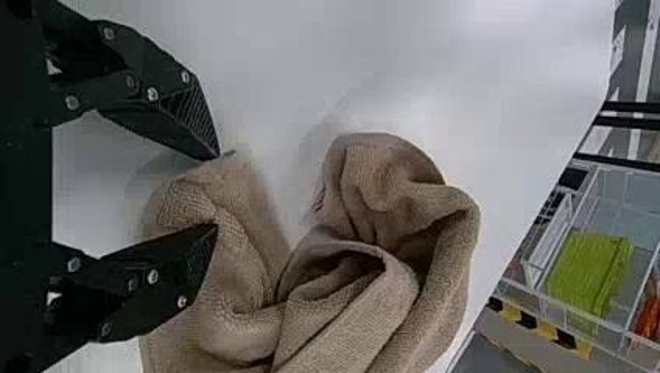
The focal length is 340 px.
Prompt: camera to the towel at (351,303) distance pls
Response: 7.5 in

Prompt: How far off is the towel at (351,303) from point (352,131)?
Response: 4.9 in

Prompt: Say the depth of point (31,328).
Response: 4.0 in

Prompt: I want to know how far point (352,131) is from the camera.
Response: 10.0 in

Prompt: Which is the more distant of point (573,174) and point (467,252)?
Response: point (573,174)

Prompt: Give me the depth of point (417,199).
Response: 9.3 in

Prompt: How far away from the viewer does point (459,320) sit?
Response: 9.9 in

